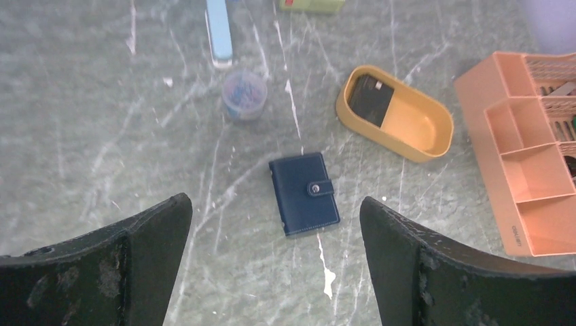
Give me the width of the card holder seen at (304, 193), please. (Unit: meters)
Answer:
0.080 meters
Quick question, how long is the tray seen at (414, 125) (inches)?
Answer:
7.6 inches
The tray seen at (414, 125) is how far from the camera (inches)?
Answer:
19.6 inches
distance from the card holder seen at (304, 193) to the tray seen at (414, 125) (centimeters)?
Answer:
24.0 centimeters
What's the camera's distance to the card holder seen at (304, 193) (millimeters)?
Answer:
404 millimeters
